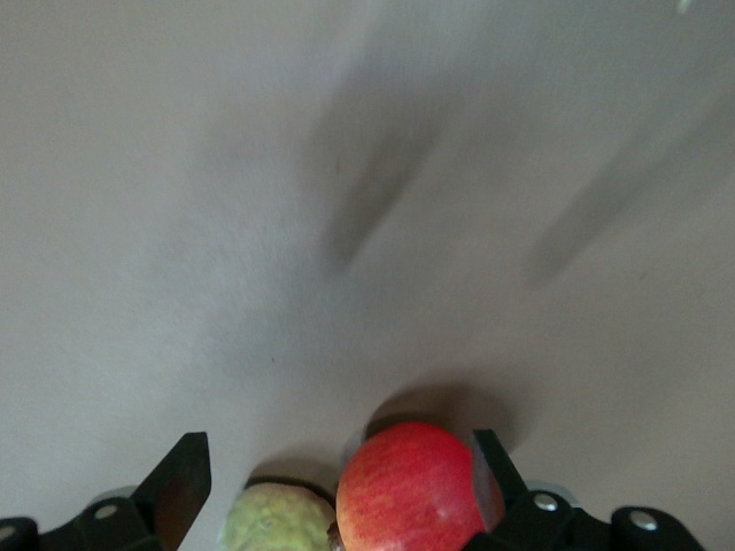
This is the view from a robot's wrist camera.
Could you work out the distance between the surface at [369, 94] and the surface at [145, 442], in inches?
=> roughly 9.6 inches
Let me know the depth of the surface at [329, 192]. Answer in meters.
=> Its depth is about 0.189 meters.
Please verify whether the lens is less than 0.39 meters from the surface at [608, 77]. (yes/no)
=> Yes.
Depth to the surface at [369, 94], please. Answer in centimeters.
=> It's roughly 17.0 centimeters from the lens.
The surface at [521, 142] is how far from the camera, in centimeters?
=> Roughly 17.3 centimeters.
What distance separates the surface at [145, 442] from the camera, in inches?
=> 10.7 inches or so.
